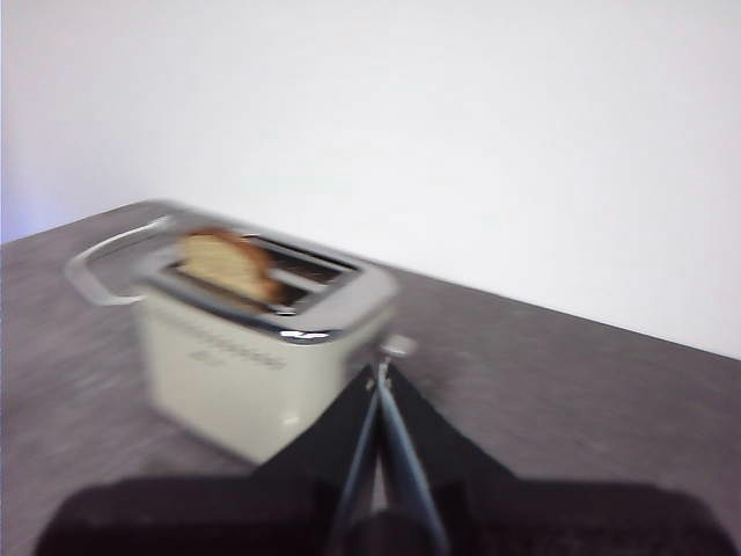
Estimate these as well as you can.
Q1. How close are the fingertips to the toaster, distance-wise?
A1. That's about 0.363 meters.

Q2. The gripper tips — how far from the bread?
A2. Something like 0.378 meters.

